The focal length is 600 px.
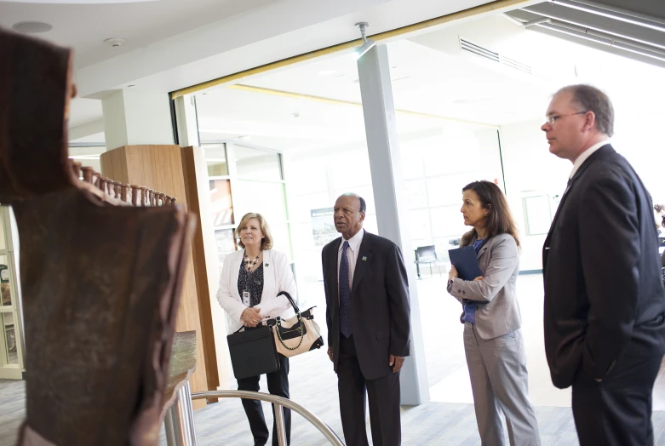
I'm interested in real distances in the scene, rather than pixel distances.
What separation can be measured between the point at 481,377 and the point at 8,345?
334 inches

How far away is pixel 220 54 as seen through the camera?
213 inches

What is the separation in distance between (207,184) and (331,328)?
3.52m

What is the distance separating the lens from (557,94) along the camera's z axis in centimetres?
223

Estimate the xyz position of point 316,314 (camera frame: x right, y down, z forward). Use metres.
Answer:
(-0.32, 1.82, 11.91)

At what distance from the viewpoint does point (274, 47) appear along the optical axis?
5.35m

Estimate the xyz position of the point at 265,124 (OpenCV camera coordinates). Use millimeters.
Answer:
(-1305, -1909, 11594)

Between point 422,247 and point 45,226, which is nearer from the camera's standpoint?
point 45,226

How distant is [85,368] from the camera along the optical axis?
46 cm

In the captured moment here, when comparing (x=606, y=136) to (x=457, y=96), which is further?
(x=457, y=96)

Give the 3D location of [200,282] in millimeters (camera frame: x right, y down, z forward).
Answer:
(-1455, 652, 6586)

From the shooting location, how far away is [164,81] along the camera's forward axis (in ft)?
20.0

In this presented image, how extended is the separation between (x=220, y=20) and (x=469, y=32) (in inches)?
162

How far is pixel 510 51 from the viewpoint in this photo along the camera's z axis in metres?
9.69

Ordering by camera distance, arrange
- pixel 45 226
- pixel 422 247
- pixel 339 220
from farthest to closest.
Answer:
1. pixel 422 247
2. pixel 339 220
3. pixel 45 226

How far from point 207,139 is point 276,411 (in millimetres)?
9633

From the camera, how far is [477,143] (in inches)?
708

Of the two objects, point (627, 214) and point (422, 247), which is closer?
point (627, 214)

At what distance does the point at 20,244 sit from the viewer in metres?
0.56

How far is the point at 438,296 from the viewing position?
13.6 m

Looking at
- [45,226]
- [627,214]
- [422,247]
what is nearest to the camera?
[45,226]

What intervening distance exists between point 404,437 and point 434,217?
1516cm

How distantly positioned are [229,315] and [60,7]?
2.64 meters
